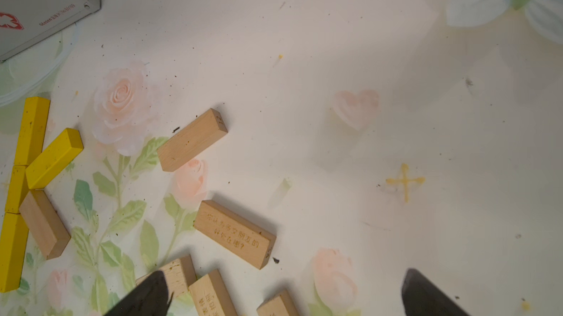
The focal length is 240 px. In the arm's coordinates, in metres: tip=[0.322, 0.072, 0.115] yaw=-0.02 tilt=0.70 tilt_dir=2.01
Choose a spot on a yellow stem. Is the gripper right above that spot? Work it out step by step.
Yellow stem: at (17, 200)
Going straight down, the gripper lands at: (332, 229)
Gap right in the picture ≈ -0.418 m
Gap up in the picture ≈ 0.009 m
Picture right, in the arm's axes = (cos(yaw), sin(yaw)) = (cos(-0.02), sin(-0.02)) = (1.000, -0.020)
Picture up, in the arm's axes = (-sin(yaw), cos(yaw)) = (0.020, 1.000)
Move = gap right × picture right + gap up × picture up = -0.418 × (1.000, -0.020) + 0.009 × (0.020, 1.000) = (-0.418, 0.017) m
Goal = tip + move = (0.322, 0.072) + (-0.418, 0.017) = (-0.096, 0.089) m
Length of the move = √((-0.418)² + 0.017²) = 0.418 m
Lined up (within 0.02 m)? 0.418 ≥ 0.02, so no
